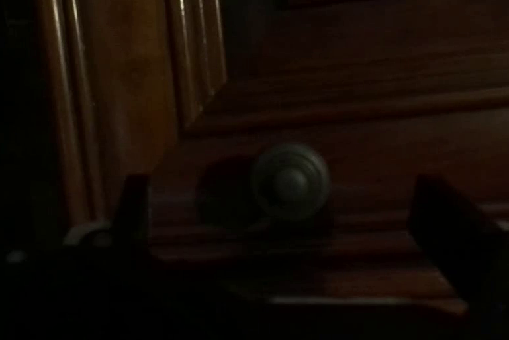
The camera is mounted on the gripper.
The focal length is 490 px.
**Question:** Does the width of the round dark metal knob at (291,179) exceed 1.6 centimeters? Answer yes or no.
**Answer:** Yes.

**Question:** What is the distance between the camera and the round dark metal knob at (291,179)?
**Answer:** 16.4 centimeters, roughly.

